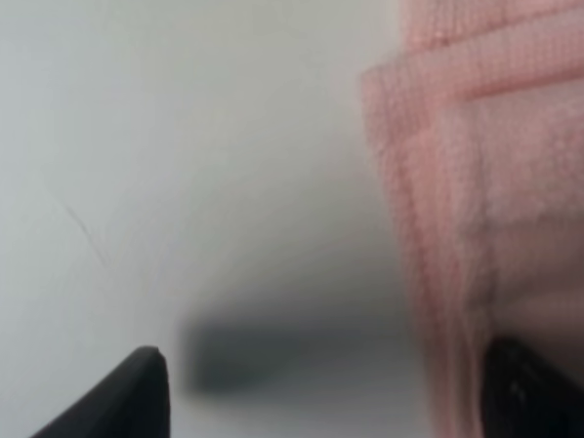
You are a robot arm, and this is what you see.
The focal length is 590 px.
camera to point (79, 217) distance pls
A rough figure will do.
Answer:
Roughly 0.11m
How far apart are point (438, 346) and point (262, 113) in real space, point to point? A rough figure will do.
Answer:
Roughly 0.06m
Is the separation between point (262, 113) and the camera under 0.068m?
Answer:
No
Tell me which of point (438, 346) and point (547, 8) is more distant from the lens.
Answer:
Point (438, 346)
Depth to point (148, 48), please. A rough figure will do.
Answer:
Roughly 0.10m
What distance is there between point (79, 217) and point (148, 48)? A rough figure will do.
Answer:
Roughly 0.03m
